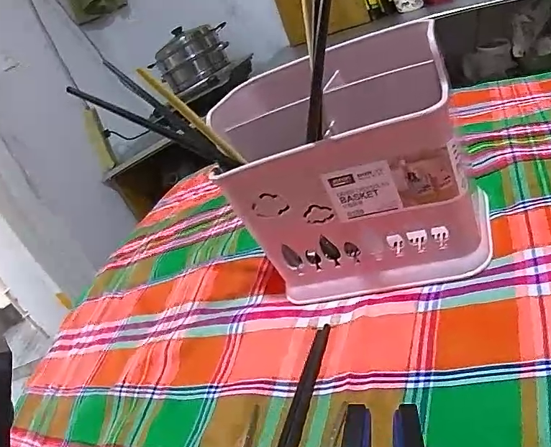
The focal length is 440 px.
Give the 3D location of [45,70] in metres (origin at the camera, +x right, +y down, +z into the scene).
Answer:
(-0.846, -0.576, 1.376)

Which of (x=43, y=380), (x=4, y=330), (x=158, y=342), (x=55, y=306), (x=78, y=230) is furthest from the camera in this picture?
(x=4, y=330)

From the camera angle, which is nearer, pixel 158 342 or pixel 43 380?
pixel 158 342

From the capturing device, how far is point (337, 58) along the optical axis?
29.1 centimetres

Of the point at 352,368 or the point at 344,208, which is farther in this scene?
the point at 344,208

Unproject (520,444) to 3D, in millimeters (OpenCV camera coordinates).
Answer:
(99, 90, 146)

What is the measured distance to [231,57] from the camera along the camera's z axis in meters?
1.75

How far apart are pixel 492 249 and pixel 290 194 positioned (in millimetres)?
129

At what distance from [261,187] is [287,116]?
5.1cm

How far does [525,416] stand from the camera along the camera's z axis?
0.15 metres

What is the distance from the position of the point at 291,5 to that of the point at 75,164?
37.71 inches

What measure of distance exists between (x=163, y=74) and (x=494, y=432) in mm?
1555

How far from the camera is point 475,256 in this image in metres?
0.25

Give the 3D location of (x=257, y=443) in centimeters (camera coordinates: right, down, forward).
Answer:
(-1.4, 11.9, 22.3)

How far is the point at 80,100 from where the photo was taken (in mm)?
1505

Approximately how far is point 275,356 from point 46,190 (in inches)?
51.97

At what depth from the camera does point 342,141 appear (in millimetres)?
225

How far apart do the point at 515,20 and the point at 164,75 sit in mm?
1208

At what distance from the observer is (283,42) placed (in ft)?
5.50

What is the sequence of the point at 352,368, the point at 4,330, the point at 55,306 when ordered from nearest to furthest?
the point at 352,368 < the point at 55,306 < the point at 4,330

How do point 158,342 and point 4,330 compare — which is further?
point 4,330

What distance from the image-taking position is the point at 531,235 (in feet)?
0.80

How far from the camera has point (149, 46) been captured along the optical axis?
177.2 cm
